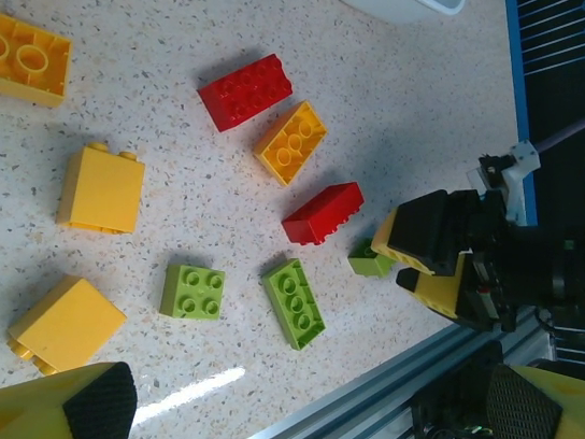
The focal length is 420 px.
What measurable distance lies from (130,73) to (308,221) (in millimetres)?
149

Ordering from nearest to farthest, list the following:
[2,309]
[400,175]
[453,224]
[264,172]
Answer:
[2,309] → [453,224] → [264,172] → [400,175]

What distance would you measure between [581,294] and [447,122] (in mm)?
295

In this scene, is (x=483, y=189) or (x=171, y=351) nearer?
(x=171, y=351)

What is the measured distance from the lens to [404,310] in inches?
16.72

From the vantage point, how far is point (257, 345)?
307 millimetres

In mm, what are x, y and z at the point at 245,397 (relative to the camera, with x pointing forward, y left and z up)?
(297, 34, -128)

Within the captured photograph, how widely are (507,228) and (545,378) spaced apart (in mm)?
237

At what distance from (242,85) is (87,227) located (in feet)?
0.442

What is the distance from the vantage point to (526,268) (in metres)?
0.270

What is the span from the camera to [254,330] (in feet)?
1.001

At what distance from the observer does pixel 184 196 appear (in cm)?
27.7

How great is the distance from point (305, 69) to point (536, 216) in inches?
20.84

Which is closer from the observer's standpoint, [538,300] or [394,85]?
[538,300]

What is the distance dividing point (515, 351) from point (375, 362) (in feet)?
1.054

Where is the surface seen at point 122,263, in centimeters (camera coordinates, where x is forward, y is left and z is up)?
(24.9, 10.1, -2.6)

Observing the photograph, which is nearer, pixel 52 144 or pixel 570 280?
pixel 52 144

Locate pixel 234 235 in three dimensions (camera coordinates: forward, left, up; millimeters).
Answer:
(300, 41, -11)

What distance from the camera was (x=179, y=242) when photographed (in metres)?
0.273

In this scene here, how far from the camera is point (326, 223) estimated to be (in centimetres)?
31.6

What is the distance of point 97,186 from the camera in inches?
8.41

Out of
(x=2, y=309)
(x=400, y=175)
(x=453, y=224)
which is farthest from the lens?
(x=400, y=175)

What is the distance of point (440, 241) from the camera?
0.286m
